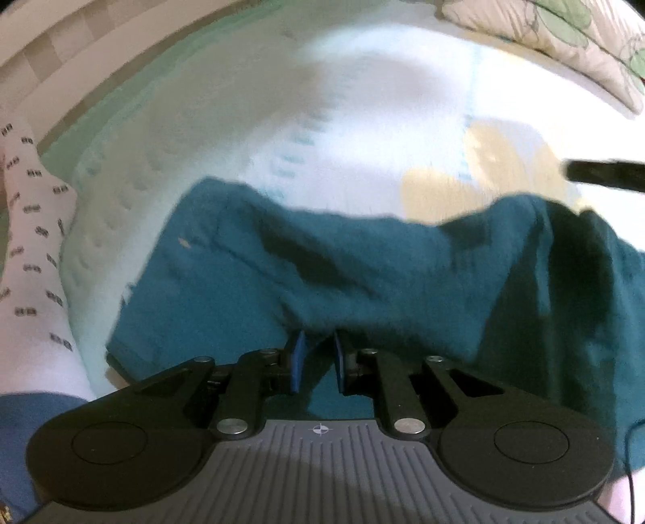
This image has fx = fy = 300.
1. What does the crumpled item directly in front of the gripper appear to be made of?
It appears to be made of woven fabric.
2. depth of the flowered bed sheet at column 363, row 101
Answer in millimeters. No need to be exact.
308 millimeters
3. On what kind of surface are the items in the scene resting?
They are resting on what appears to be a bed, covered with a pale sheet bearing a printed pattern.
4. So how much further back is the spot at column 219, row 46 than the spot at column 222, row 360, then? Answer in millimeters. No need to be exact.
284 millimeters
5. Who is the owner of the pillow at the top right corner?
The photo does not show who owns the pillow, so this cannot be determined.
